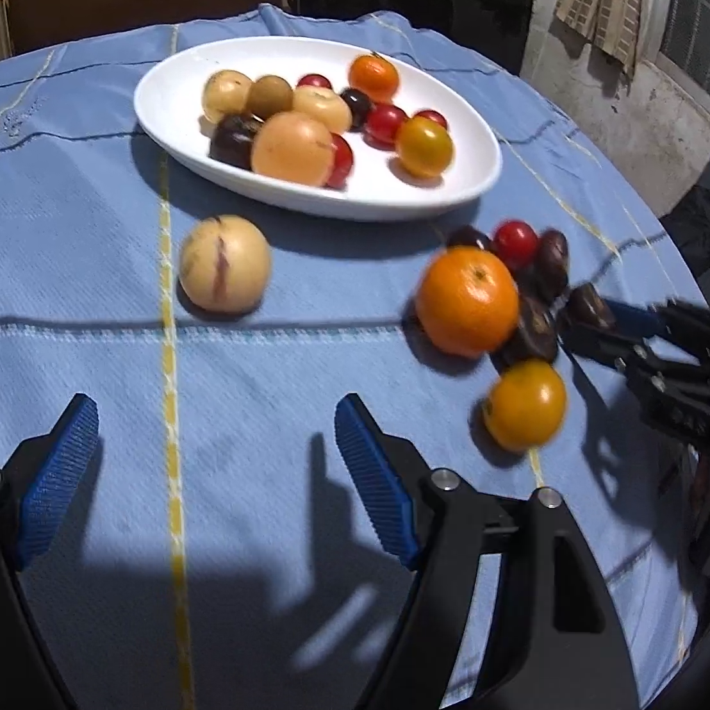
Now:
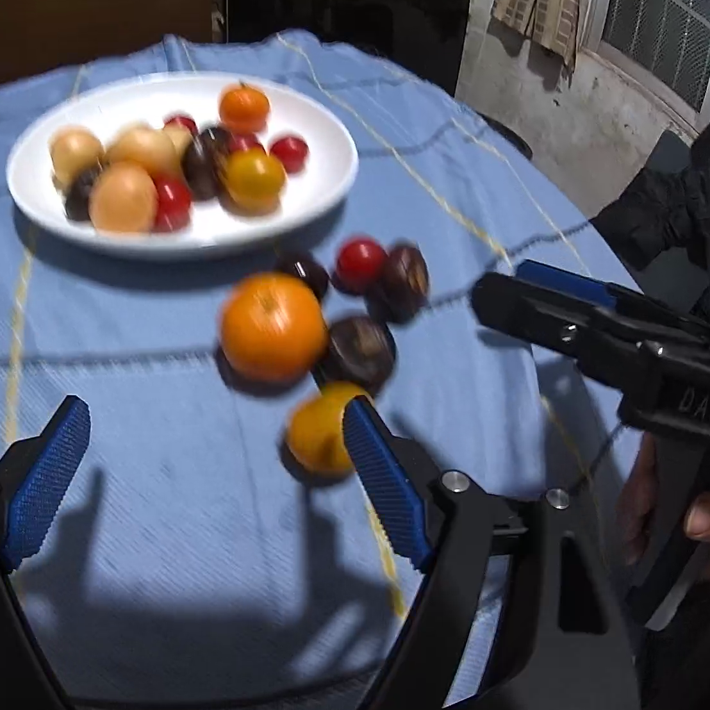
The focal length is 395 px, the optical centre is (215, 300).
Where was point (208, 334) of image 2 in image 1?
[390, 303]
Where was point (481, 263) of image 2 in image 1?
[598, 258]
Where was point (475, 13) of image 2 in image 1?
[537, 12]
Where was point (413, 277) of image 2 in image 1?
[565, 263]
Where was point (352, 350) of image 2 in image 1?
[532, 330]
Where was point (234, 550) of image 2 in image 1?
hidden
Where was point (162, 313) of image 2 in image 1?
[339, 277]
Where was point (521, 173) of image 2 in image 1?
[609, 176]
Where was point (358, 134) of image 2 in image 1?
hidden
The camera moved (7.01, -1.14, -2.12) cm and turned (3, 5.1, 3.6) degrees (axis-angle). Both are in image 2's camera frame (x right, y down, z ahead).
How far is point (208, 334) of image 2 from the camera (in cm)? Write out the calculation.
Match in image 1: (390, 303)
Lens distortion: too large to triangulate
Estimated depth ≈ 19.9 cm
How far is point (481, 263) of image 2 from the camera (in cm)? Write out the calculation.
Match in image 1: (598, 258)
Lens distortion: too large to triangulate
Estimated depth ≈ 22.5 cm
